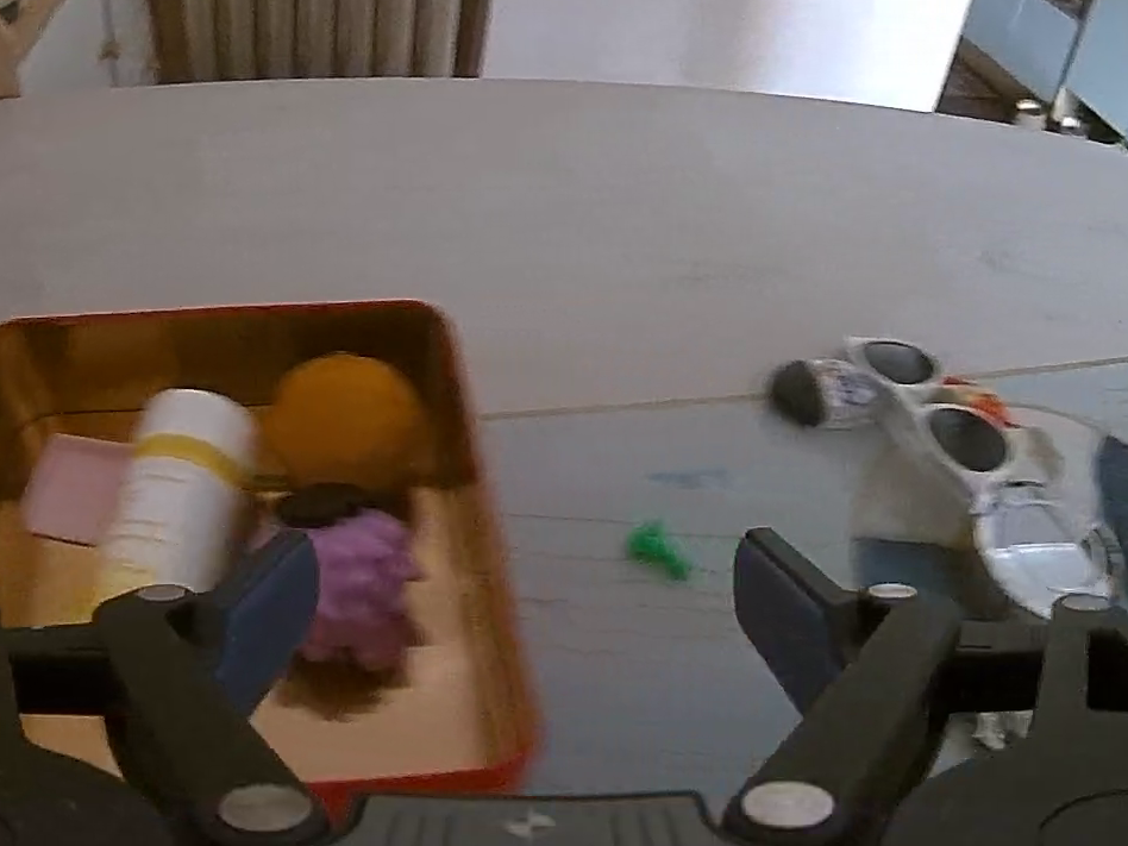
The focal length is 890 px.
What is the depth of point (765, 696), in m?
0.286
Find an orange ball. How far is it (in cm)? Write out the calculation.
Location: (345, 419)
Edges: (260, 416), (431, 433)
Apparent size = sqrt((431 - 260)**2 + (433 - 416)**2) = 172 px
Physical size ~ 6.0 cm
Depth = focal length * physical size / apparent size = 890 * 6.0 / 172 = 31.0 cm
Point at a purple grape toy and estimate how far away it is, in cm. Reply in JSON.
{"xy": [359, 588], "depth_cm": 25.1}
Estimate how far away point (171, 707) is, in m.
0.073
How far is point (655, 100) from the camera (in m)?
0.609
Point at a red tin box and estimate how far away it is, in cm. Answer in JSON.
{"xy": [505, 612], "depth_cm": 24.1}
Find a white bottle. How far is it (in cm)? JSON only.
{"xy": [187, 496], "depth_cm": 26.2}
